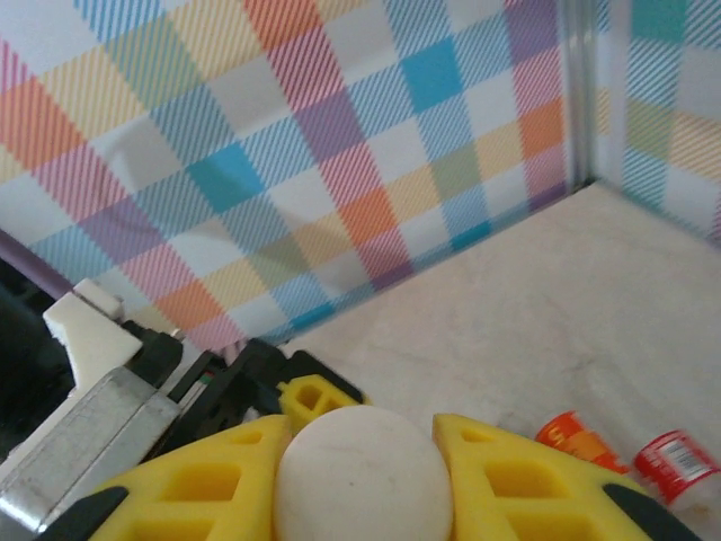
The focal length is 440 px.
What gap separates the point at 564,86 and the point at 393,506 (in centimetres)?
84.6

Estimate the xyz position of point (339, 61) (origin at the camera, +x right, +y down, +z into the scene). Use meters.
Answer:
(-0.022, -0.295, 0.617)

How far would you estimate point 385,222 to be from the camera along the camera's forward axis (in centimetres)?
79.4

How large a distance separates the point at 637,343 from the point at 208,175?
0.631m

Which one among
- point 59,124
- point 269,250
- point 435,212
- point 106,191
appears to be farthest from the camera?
point 435,212

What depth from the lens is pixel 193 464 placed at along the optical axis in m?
0.070

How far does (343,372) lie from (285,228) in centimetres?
25.3

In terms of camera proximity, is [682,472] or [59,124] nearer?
[682,472]

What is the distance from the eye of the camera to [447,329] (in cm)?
69.0

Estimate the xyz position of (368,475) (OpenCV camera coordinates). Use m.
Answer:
(0.002, 0.032, 0.070)

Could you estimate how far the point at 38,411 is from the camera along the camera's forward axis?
195 millimetres

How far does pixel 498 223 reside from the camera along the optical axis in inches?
34.67

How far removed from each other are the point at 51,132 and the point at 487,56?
0.624 m

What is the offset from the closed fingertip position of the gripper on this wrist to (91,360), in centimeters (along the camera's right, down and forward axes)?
(-8.3, -0.8, 4.3)

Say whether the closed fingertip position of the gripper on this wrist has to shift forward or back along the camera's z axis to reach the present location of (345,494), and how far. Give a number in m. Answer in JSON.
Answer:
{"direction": "back", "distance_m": 0.025}

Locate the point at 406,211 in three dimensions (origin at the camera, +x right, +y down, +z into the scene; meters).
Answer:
(0.091, -0.109, 0.793)

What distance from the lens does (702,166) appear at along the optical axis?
616 mm

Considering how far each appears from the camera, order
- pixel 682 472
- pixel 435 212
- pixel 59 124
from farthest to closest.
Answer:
1. pixel 435 212
2. pixel 59 124
3. pixel 682 472

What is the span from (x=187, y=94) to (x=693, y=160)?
0.711 metres

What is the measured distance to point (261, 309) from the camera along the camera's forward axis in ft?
2.685

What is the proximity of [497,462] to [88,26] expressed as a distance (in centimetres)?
64.2

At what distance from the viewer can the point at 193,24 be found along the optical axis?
1.781ft

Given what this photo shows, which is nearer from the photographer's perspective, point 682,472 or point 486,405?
point 682,472

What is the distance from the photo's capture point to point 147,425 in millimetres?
125

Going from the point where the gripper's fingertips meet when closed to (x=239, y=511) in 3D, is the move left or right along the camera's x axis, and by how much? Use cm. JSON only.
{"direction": "left", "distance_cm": 1.7}

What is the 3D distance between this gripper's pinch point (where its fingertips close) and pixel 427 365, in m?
0.581

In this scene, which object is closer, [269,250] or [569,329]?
[569,329]
